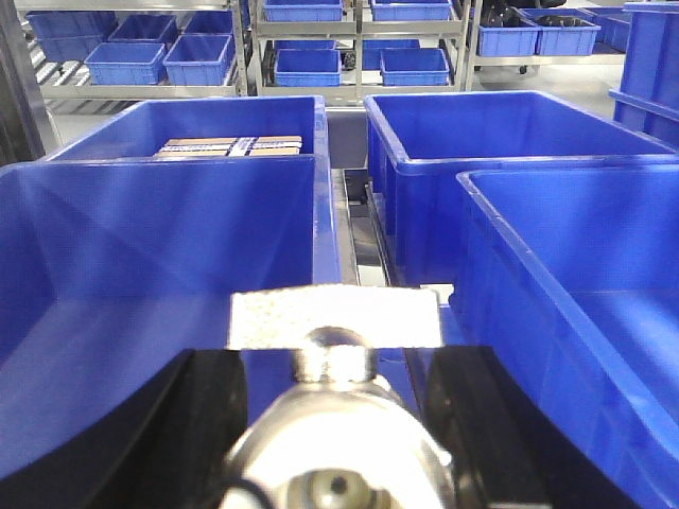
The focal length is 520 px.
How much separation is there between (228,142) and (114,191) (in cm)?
37.5

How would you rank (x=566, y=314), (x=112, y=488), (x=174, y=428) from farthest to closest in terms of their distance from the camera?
(x=566, y=314)
(x=174, y=428)
(x=112, y=488)

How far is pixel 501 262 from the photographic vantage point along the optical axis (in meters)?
0.450

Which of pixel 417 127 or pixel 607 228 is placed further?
pixel 417 127

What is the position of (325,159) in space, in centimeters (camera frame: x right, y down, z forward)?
(-0.2, -7.8, 56.7)

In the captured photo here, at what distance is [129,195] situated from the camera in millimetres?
577

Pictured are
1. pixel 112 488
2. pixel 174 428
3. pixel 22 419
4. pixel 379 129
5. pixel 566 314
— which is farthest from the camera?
pixel 379 129

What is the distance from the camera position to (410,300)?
0.383ft

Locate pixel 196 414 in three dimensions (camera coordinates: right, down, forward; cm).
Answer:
(-2.3, 3.3, 9.4)

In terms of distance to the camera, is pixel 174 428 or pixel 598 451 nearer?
pixel 174 428

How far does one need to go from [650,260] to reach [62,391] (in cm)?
65.4

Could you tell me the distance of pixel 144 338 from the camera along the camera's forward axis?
1.802 ft

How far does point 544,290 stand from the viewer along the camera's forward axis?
1.201 feet

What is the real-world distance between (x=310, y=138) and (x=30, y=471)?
901 mm

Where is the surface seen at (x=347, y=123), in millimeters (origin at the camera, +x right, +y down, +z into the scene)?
(42, -218, 1048)

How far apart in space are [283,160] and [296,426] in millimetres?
487

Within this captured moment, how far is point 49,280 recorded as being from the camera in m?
0.603

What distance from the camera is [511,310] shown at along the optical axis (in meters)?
0.437

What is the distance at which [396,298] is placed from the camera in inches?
4.57

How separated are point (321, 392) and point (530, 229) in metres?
0.555

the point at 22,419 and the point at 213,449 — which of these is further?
the point at 22,419

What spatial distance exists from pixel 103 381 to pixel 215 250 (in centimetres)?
18.3

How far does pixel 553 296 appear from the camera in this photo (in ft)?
1.174
